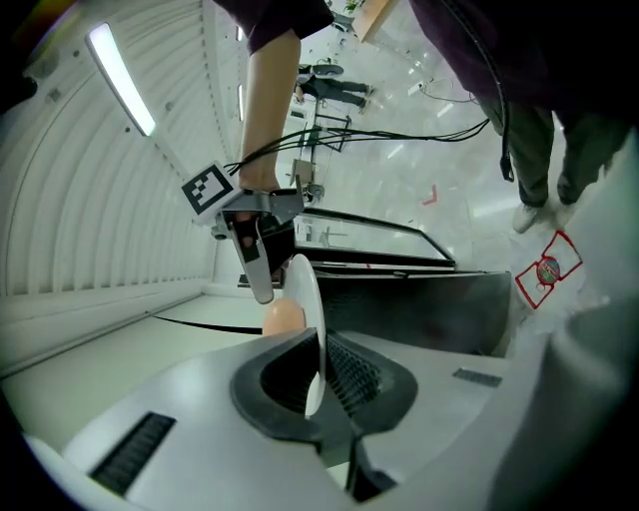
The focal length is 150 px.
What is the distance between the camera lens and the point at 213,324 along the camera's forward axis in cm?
143.2

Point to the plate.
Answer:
(304, 298)

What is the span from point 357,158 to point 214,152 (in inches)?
140.03

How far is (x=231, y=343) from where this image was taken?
1.152 meters

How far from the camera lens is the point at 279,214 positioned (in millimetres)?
198

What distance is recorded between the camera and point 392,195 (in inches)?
57.95

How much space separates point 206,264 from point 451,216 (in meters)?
4.928

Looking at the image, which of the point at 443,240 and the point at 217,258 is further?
the point at 217,258

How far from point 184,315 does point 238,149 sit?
5.473 metres

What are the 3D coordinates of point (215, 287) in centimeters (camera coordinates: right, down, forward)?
(-230.8, 74.6, 294.4)

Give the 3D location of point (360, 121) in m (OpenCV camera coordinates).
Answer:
(0.741, -2.352, 2.094)

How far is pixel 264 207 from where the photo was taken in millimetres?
178

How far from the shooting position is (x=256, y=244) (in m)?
0.185

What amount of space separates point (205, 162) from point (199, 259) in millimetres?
2363

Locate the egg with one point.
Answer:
(283, 317)

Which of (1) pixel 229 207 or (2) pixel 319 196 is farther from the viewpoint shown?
(2) pixel 319 196

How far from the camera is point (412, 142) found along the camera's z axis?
116.4 cm

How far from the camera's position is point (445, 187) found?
0.896 meters
